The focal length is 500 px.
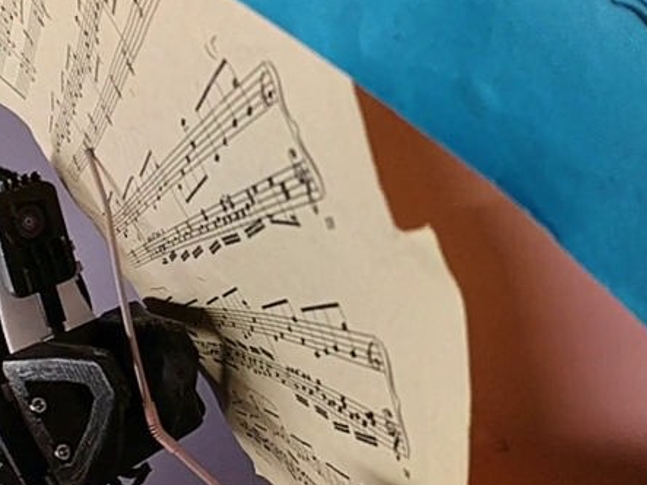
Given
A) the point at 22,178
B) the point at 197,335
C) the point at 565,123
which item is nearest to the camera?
the point at 565,123

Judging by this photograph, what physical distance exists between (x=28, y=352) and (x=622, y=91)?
19.7cm

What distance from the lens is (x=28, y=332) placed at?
0.672ft

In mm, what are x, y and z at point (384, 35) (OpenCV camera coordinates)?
(7, -24, 54)

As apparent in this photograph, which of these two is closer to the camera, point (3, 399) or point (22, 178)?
point (3, 399)

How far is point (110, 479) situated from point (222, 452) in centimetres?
53.0

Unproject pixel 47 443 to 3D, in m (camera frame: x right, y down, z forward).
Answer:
(-0.111, 0.077, 0.165)

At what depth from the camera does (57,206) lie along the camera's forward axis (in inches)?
8.52

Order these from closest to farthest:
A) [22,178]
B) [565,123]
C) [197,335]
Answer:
[565,123]
[197,335]
[22,178]

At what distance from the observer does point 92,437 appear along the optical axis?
149 mm

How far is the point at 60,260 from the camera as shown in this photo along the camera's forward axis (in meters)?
0.217

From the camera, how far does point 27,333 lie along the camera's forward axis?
8.05 inches

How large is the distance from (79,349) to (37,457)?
0.090 m

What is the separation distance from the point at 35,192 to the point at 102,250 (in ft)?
1.452

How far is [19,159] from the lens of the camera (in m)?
0.594

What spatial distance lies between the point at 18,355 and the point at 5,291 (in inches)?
2.09

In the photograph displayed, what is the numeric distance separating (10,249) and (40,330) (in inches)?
1.61

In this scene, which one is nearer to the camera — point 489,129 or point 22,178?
point 489,129

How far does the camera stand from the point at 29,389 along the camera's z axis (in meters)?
0.165

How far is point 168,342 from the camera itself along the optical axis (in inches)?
6.61

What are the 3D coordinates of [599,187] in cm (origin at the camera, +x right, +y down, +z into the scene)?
(2.9, -0.6, 4.7)

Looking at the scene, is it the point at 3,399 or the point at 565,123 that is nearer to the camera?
the point at 565,123

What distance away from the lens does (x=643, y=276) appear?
0.047 meters
